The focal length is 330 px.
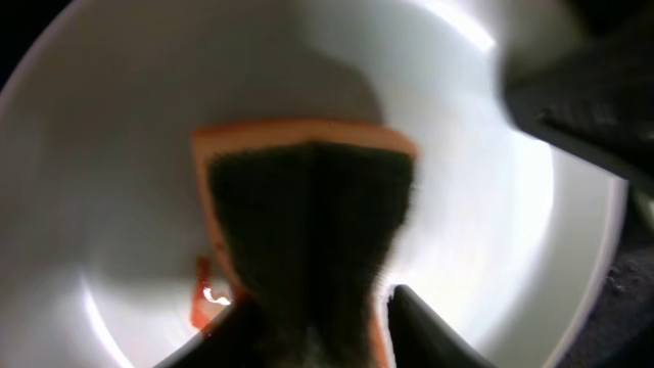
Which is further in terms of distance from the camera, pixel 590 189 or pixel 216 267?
pixel 590 189

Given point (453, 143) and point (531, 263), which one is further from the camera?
point (531, 263)

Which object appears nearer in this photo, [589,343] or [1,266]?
[1,266]

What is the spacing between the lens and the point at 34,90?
7.9cm

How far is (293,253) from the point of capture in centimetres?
9.3

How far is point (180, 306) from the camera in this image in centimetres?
10.5

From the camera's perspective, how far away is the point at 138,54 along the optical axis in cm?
8.3

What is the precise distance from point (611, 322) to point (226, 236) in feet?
0.638

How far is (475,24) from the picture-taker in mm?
100

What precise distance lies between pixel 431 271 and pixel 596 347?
4.69 inches

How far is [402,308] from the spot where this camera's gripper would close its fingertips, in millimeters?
26

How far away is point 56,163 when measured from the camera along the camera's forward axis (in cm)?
8.5

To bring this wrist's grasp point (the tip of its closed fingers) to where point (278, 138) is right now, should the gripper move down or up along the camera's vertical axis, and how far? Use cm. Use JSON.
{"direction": "up", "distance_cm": 4.7}

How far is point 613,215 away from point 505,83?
0.085 meters

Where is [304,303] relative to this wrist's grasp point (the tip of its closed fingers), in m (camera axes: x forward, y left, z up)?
(-0.002, 0.006, 0.001)

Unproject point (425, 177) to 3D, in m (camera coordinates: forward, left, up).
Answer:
(0.115, -0.033, 0.003)

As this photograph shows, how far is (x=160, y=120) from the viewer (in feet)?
0.294

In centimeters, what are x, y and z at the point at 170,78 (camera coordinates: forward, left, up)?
(8.7, 4.2, 2.8)

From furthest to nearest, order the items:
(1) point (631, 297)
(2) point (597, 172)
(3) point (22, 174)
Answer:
(1) point (631, 297) → (2) point (597, 172) → (3) point (22, 174)

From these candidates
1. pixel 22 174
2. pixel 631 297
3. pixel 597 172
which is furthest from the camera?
pixel 631 297

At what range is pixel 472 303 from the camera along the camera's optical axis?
0.137 metres

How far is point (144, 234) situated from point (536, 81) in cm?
12.4

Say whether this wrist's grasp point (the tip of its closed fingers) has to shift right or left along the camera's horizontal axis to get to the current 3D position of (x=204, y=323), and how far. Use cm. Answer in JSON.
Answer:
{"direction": "left", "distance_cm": 4.0}

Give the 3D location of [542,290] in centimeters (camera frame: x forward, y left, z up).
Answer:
(14.1, -9.1, -4.5)

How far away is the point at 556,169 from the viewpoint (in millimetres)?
127

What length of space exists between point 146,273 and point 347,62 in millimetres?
87
